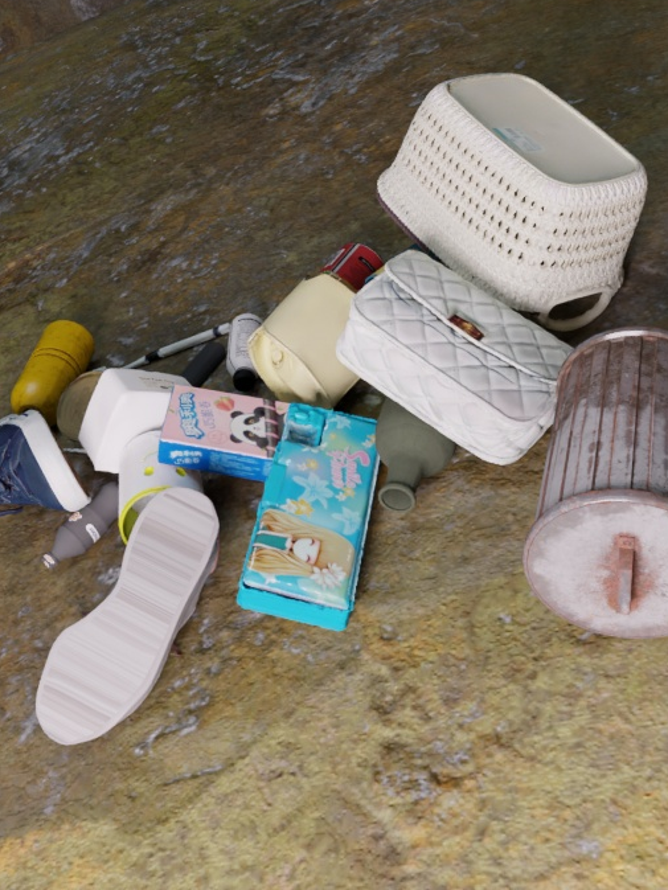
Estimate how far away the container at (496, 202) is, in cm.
113.9
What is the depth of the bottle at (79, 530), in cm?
122.1
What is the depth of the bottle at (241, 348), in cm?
133.5
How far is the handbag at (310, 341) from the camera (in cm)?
121.3
